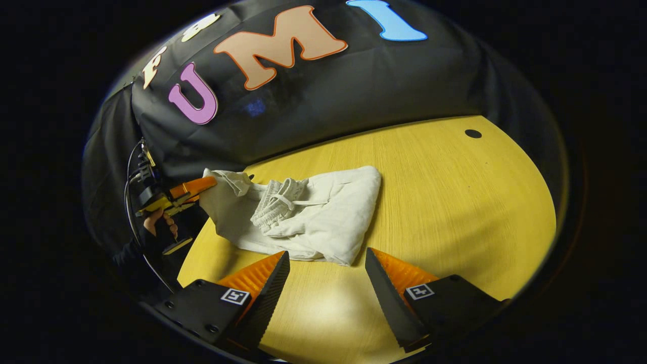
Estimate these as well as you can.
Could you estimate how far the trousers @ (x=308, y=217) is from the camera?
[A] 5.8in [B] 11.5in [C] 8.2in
B
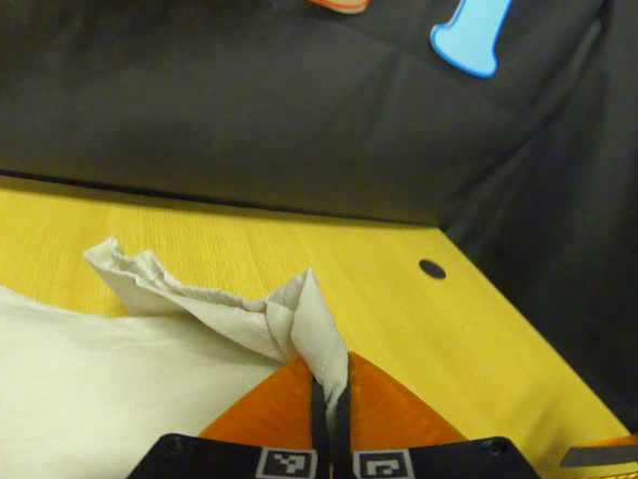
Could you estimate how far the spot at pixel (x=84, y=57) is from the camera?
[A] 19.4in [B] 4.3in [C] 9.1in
C
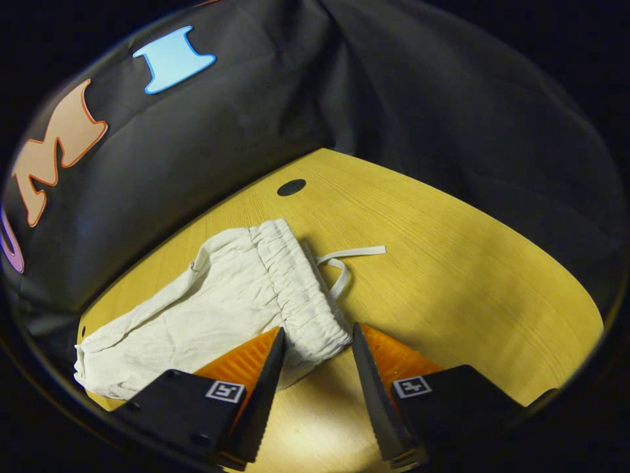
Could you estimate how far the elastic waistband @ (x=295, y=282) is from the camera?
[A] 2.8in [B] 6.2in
B
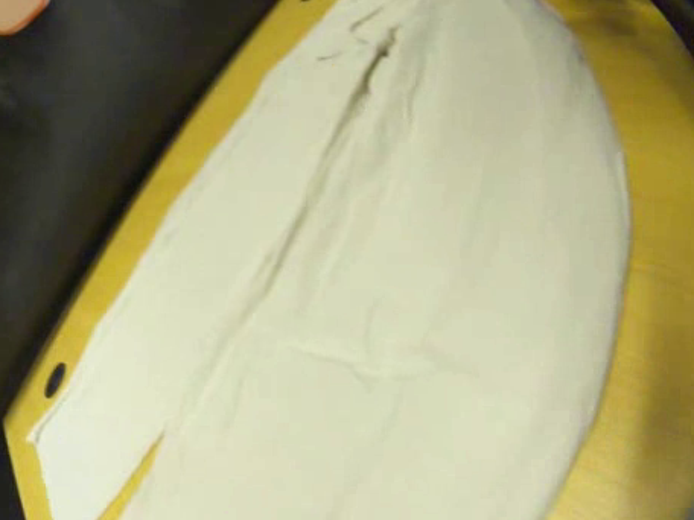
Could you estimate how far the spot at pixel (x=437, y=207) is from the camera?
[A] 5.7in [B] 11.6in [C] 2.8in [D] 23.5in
B
